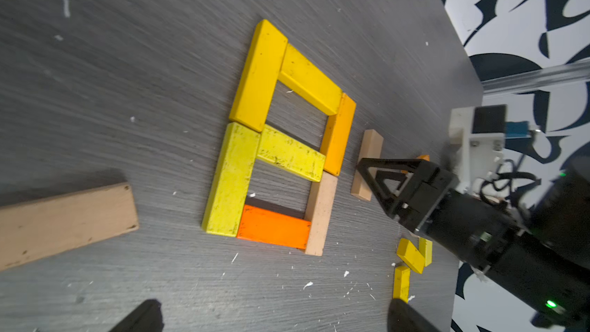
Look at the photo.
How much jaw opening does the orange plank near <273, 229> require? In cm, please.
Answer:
2.9
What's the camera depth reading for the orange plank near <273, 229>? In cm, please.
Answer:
22.9
